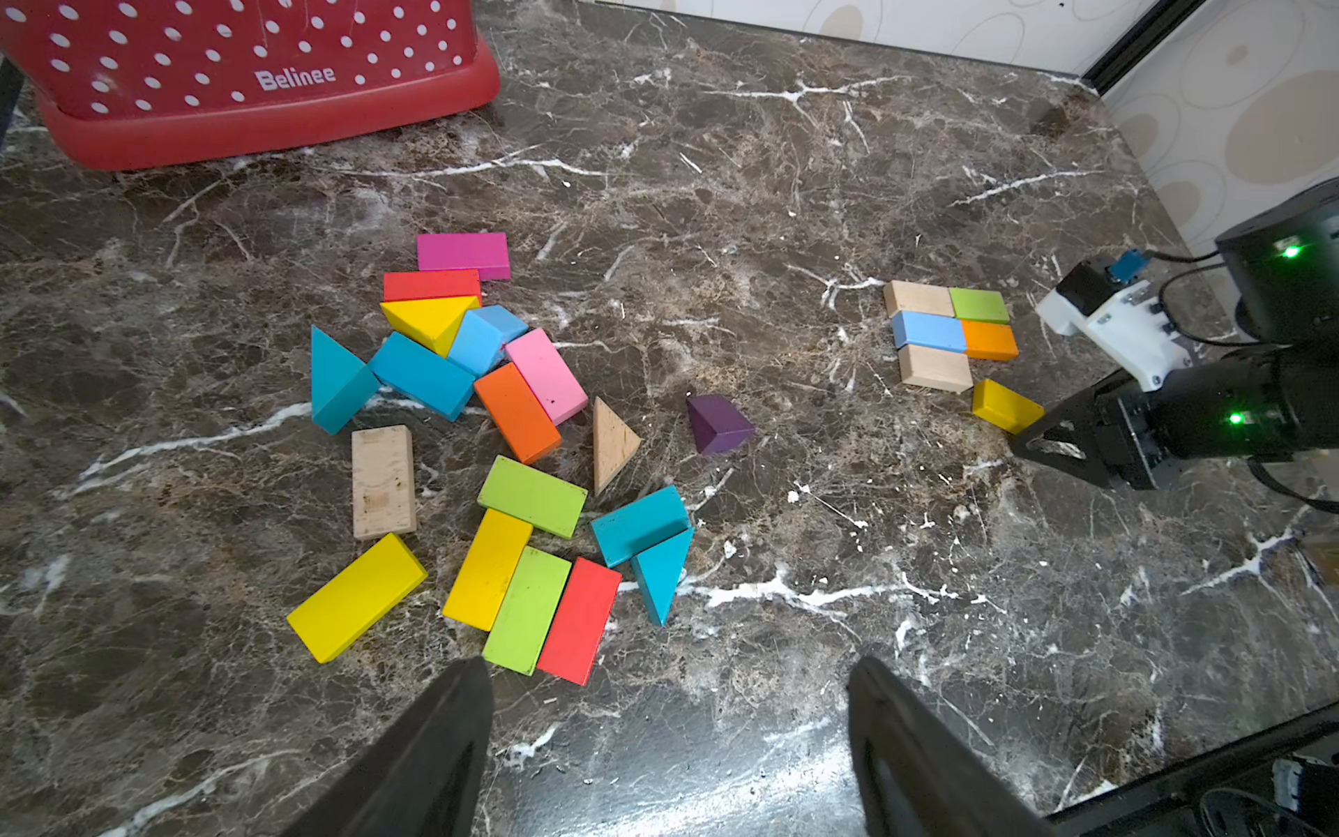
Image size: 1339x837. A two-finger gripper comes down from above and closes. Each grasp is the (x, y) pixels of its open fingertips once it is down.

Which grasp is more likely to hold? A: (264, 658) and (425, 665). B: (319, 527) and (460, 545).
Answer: B

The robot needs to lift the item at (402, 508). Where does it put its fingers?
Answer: [[334, 532], [446, 547]]

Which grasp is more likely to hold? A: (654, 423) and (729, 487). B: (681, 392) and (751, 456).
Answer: B

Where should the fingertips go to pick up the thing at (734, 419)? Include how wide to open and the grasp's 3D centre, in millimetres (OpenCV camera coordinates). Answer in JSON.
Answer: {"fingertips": [[666, 430], [762, 426]], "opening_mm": 73, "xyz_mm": [37, 7, 338]}

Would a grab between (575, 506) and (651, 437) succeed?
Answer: Yes

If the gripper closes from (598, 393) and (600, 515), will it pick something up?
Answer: Yes

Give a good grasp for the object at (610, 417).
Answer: [[578, 452], [648, 452]]

